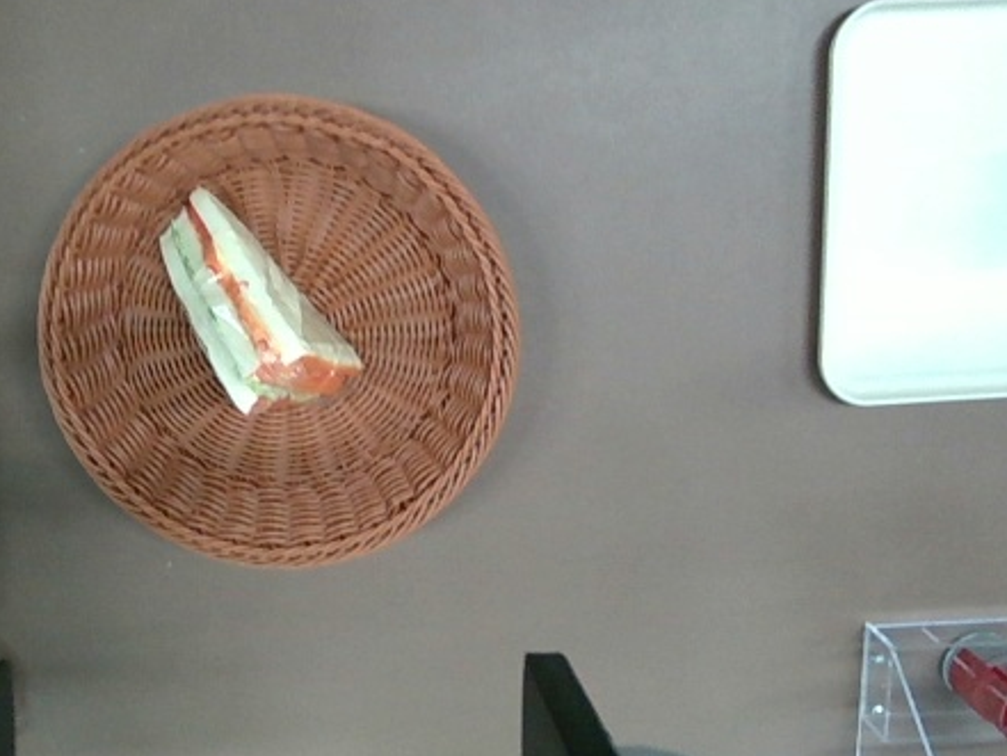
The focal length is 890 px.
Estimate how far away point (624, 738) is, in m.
0.656
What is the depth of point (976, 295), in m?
0.598
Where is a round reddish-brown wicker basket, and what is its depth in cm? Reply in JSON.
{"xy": [295, 485], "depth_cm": 59.9}
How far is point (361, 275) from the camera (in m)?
0.572
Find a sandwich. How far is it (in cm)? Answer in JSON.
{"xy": [270, 348], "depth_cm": 47.2}
